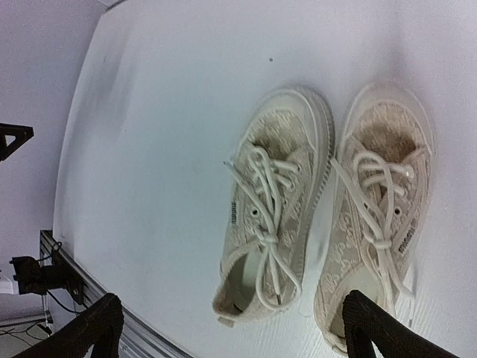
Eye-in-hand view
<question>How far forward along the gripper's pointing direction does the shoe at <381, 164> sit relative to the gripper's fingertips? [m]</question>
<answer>Estimated 0.101 meters.</answer>
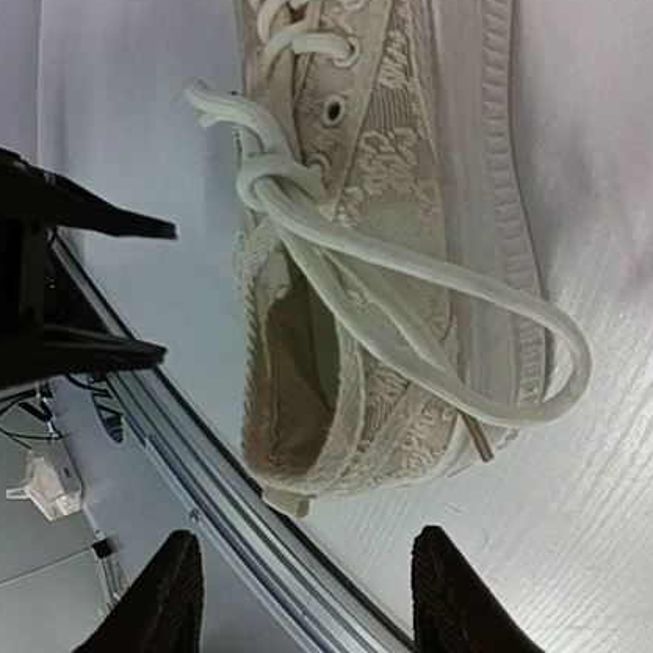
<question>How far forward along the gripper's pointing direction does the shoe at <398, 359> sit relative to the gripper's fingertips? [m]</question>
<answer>Estimated 0.037 meters.</answer>
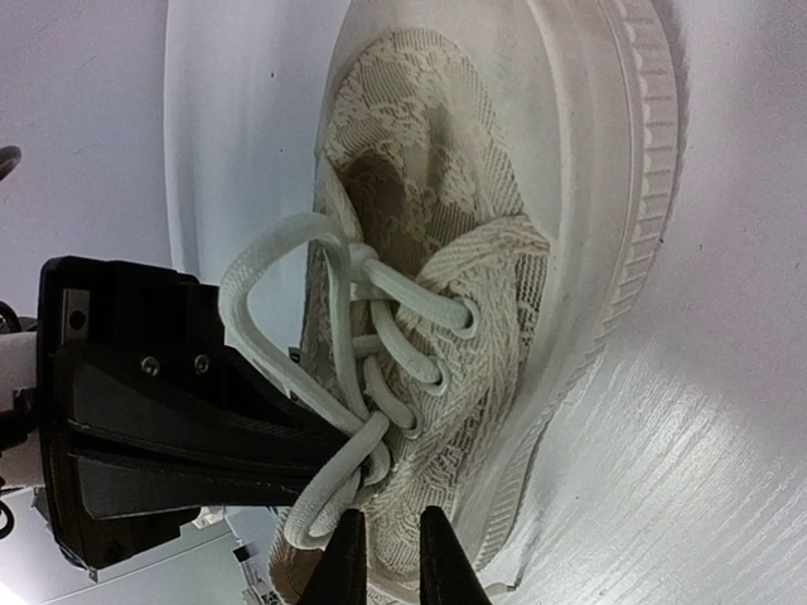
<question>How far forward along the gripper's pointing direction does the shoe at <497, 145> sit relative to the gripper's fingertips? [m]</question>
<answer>Estimated 0.014 meters.</answer>
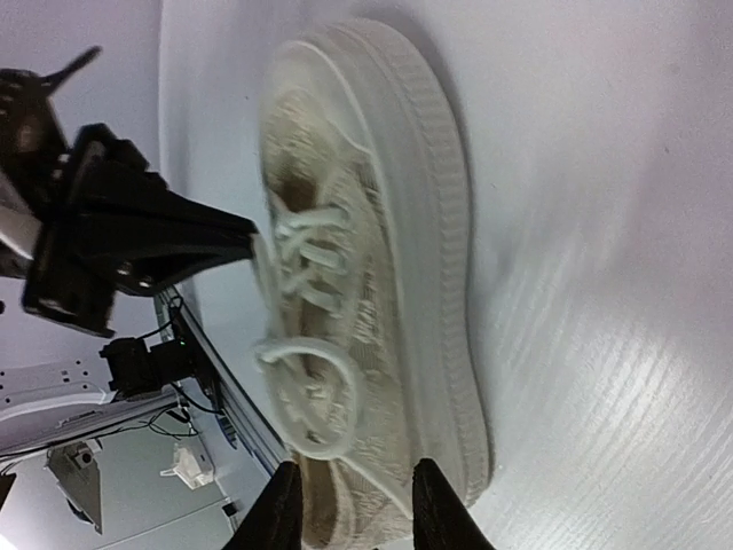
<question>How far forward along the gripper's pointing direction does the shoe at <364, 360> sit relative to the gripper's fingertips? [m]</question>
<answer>Estimated 0.046 meters.</answer>
